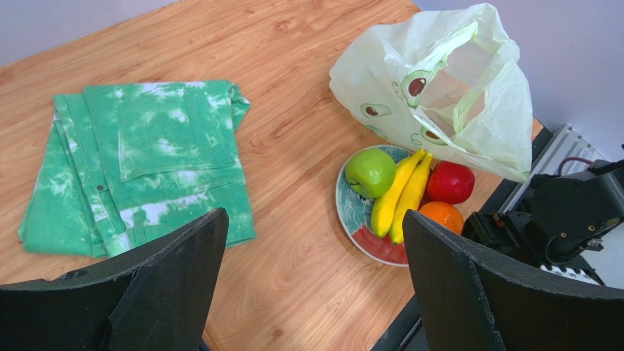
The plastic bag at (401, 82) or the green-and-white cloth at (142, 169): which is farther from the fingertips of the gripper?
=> the green-and-white cloth
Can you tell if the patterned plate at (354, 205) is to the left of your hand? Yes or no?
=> no
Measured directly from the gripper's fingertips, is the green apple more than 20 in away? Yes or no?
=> no
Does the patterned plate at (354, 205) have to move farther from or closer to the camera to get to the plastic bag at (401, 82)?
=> closer
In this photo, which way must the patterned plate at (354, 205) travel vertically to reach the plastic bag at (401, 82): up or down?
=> up
